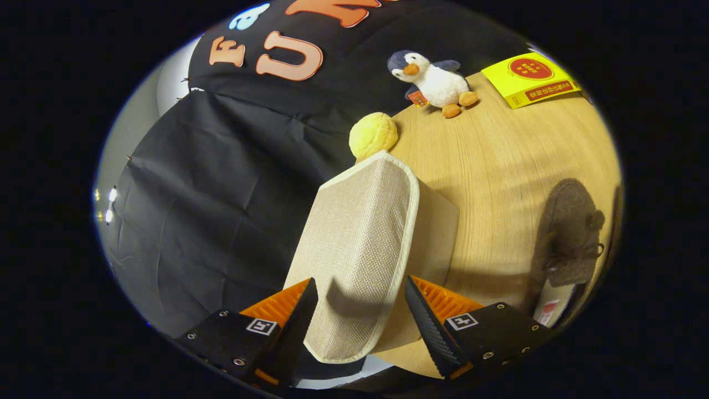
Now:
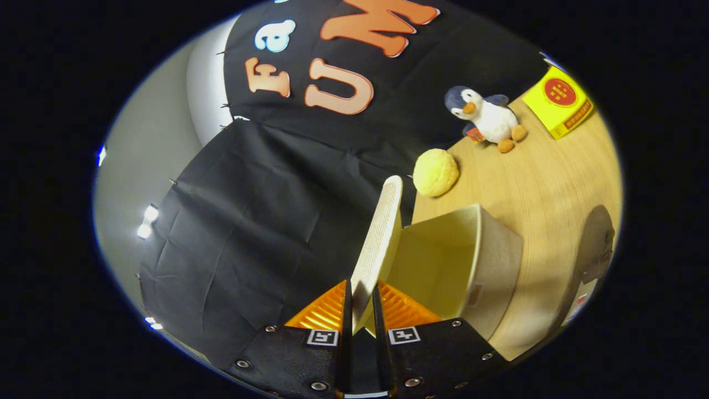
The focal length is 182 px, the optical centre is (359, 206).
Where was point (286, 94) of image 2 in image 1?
[239, 64]
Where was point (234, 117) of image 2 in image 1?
[190, 89]
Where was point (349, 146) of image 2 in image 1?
[296, 112]
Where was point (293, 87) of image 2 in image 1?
[247, 57]
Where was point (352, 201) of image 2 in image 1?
[291, 165]
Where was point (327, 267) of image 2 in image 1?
[263, 234]
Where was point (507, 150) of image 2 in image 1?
[452, 115]
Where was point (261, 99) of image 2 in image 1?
[217, 70]
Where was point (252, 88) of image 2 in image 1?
[211, 62]
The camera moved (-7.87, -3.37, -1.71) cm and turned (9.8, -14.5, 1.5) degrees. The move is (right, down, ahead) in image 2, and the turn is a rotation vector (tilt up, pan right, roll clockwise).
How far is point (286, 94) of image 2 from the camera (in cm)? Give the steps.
Match in image 1: (239, 64)
Lens distortion: too large to triangulate
Depth ≈ 69.8 cm
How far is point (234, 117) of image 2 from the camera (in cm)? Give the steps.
Match in image 1: (190, 89)
Lens distortion: too large to triangulate
Depth ≈ 101.4 cm
